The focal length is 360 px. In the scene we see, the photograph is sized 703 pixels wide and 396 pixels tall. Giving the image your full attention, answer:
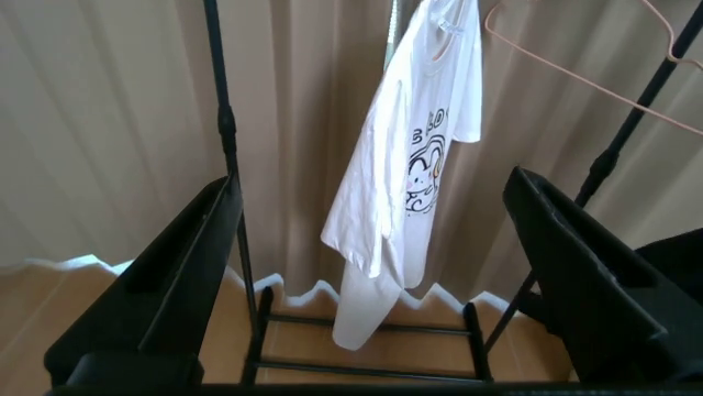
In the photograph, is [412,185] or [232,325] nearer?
[412,185]

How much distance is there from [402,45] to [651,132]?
841 mm

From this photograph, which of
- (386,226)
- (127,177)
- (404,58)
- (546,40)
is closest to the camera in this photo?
(404,58)

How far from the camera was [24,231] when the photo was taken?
4.280 feet

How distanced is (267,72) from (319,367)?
3.032ft

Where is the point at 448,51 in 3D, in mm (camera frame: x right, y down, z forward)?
(161, -247, 591)

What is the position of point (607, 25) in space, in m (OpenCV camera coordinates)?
(0.501, -0.341, 0.693)

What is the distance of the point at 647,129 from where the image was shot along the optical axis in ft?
2.857

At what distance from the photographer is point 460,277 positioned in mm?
1353

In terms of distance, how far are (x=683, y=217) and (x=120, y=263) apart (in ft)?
6.556

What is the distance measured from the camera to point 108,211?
4.064 feet

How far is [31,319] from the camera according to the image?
1.280 m

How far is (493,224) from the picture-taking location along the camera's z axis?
3.719 feet

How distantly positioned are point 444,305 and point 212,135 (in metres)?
1.058

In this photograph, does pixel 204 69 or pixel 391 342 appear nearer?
pixel 204 69

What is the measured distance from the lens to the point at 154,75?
2.804 feet

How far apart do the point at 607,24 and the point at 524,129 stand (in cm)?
26.9

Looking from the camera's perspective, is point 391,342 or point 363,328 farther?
point 391,342

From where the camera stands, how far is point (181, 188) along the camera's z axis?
1117 mm

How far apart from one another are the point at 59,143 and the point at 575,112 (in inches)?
54.93

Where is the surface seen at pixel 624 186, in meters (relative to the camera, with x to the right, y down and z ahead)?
(0.772, -0.039, 1.006)

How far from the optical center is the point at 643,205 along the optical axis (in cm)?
105.1

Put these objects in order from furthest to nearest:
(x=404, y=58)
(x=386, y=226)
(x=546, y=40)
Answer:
(x=546, y=40) → (x=386, y=226) → (x=404, y=58)
